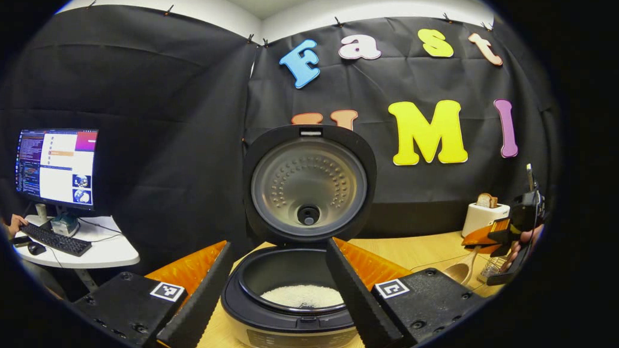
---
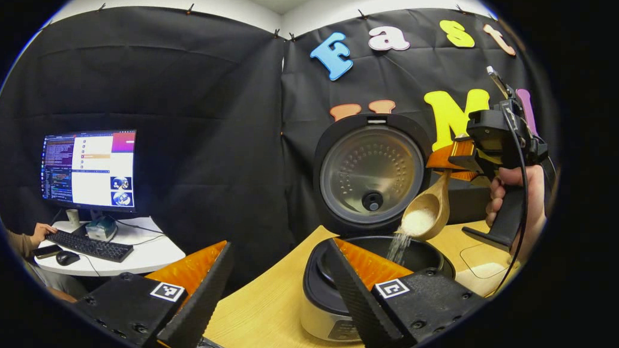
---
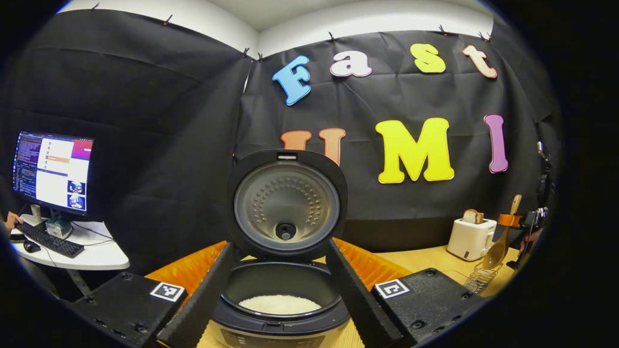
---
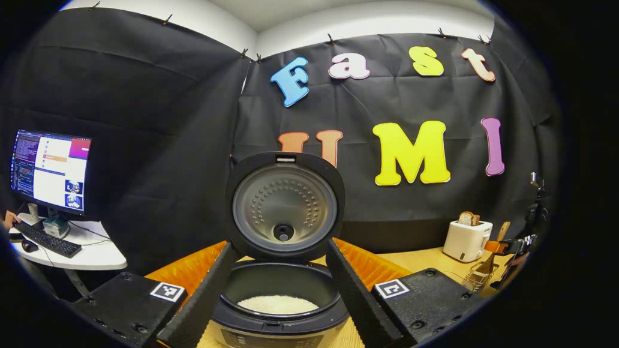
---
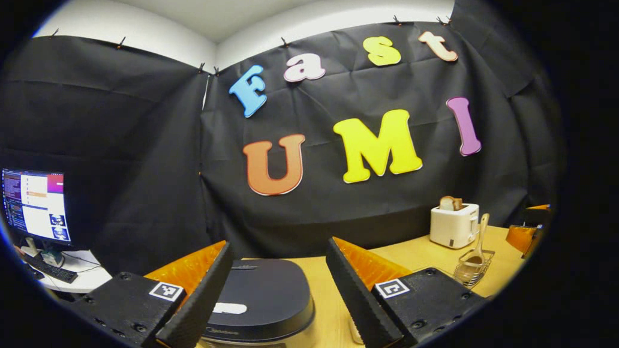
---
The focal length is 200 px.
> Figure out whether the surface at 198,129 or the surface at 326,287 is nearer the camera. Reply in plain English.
Between the surface at 326,287 and the surface at 198,129, the one that comes first in depth is the surface at 326,287.
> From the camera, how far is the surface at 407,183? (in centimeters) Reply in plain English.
The surface at 407,183 appears at a camera distance of 68.9 centimeters.
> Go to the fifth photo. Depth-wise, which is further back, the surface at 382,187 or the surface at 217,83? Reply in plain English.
Comparing how far the surface at 382,187 and the surface at 217,83 are from the camera, the farther is the surface at 217,83.
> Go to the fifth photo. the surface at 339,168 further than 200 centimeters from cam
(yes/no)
no
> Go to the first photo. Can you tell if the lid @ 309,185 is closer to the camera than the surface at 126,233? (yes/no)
yes
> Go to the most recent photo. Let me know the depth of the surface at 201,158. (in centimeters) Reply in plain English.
The camera is separated from the surface at 201,158 by 94.6 centimeters.
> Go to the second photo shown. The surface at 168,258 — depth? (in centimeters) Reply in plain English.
The surface at 168,258 sits 34.9 centimeters from the camera.
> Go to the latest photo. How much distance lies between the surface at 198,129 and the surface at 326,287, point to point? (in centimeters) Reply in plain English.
distance from the surface at 198,129 to the surface at 326,287 is roughly 109.9 centimeters
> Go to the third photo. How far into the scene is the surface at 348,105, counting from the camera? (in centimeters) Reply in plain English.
The surface at 348,105 is at a depth of 83.3 centimeters.
